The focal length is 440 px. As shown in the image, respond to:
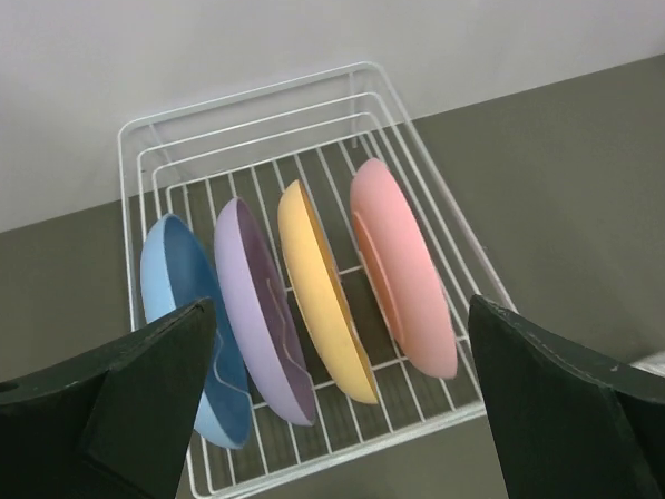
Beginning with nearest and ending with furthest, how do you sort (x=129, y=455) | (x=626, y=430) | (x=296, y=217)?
(x=626, y=430) → (x=129, y=455) → (x=296, y=217)

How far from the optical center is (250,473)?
40.4 cm

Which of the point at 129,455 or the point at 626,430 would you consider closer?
the point at 626,430

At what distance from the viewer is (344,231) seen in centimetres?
53.0

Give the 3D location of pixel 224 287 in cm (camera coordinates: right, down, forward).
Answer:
(-7.1, 2.5, 28.8)

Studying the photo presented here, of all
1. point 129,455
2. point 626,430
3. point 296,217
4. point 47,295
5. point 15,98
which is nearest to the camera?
point 626,430

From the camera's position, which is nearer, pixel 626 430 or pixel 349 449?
pixel 626 430

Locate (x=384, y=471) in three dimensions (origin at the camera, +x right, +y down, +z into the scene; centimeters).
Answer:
(4.8, 20.6, 39.9)

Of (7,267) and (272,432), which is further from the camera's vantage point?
(7,267)

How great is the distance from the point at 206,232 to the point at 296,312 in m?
0.159

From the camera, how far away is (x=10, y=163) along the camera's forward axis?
0.489 metres

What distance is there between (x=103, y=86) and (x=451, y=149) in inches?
16.59

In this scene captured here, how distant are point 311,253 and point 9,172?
41.9 cm

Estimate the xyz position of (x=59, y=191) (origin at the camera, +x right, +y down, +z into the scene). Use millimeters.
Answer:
(-340, -73, 542)

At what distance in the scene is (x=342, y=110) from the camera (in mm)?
565

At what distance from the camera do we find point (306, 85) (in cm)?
52.1

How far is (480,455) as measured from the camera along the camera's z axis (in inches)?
15.77

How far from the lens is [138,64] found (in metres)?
0.440

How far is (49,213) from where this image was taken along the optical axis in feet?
1.853

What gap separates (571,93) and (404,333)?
509 mm

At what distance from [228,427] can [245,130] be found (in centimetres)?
36.5

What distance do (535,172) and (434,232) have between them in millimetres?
165

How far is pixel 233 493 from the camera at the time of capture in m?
0.387
